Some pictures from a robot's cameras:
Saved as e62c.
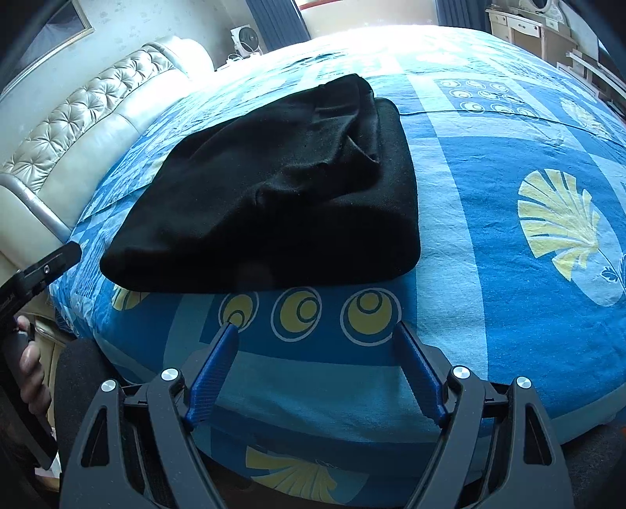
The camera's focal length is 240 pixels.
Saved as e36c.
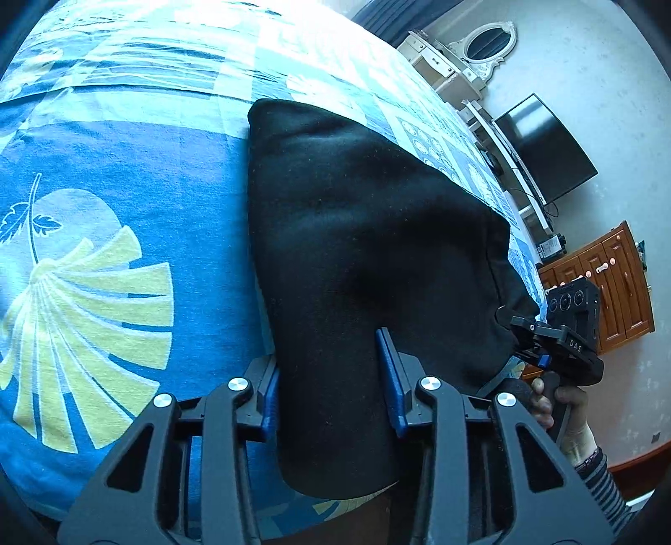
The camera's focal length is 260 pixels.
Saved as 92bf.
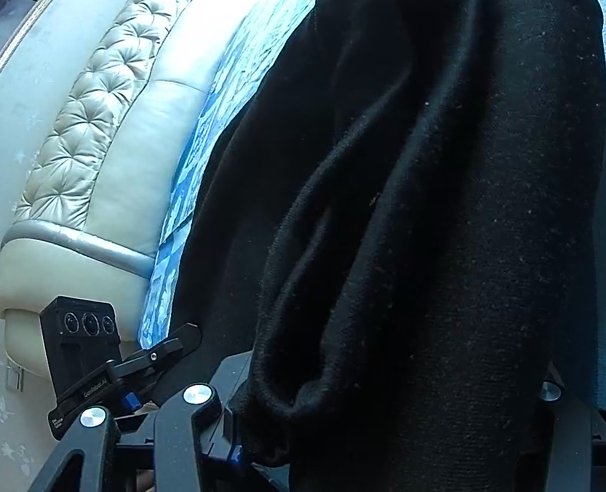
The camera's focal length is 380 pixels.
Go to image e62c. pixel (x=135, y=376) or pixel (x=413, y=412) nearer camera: pixel (x=413, y=412)
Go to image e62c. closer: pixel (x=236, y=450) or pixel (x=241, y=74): pixel (x=236, y=450)
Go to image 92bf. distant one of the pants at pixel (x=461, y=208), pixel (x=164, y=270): pixel (x=164, y=270)
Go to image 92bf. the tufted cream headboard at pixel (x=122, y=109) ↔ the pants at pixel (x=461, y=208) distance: 138.1 centimeters
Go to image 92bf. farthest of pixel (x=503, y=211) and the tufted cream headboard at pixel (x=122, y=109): the tufted cream headboard at pixel (x=122, y=109)
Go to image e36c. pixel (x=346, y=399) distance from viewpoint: 9.0 centimeters
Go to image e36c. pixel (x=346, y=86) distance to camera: 34.8 centimeters
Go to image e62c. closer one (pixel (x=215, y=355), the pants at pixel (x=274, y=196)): pixel (x=215, y=355)
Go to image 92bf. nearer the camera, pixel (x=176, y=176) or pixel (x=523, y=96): pixel (x=523, y=96)
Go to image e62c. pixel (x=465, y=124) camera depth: 19.4 centimeters
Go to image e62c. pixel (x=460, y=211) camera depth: 14.6 centimeters
